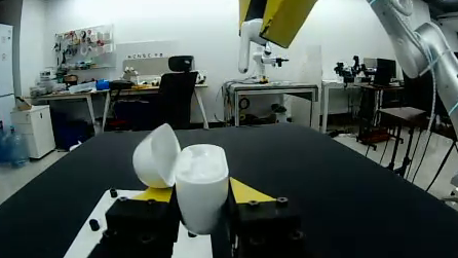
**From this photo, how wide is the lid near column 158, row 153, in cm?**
~2.3 centimeters

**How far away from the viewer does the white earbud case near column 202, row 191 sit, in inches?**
~3.6 inches

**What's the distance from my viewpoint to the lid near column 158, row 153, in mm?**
~107 millimeters

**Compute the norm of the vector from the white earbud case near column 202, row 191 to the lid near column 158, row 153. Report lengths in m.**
~0.031 meters

